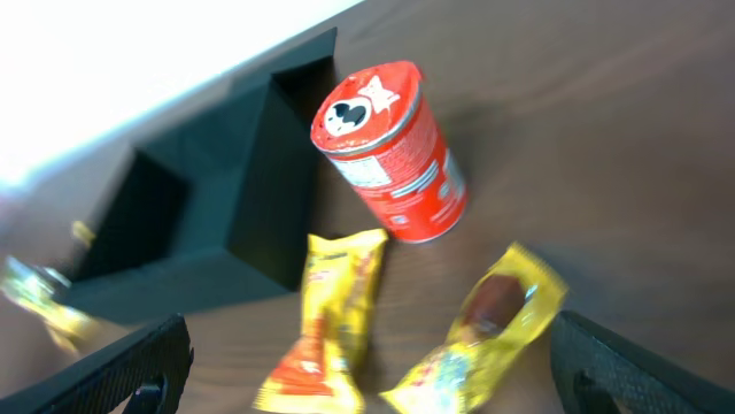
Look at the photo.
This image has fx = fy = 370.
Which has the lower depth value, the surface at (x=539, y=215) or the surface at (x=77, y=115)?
The surface at (x=539, y=215).

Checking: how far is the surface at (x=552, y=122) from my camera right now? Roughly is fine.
~27 centimeters.

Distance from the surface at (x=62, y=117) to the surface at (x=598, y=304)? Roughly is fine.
~103 centimeters.

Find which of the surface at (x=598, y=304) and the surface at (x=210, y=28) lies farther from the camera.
The surface at (x=210, y=28).

